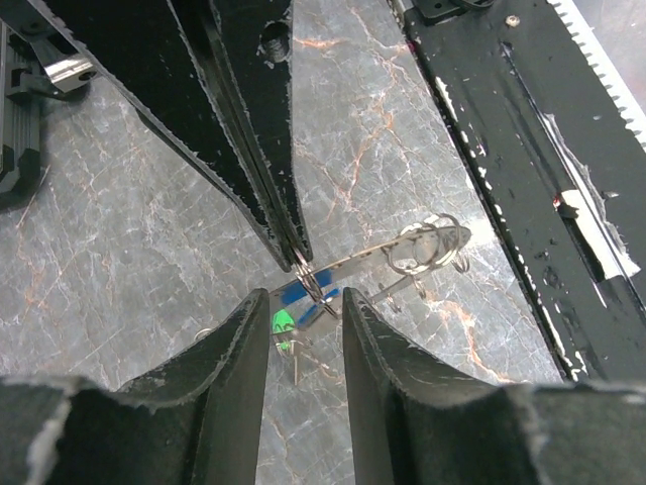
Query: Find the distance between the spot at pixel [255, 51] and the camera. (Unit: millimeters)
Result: 95 mm.
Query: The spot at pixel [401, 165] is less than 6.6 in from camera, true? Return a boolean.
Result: False
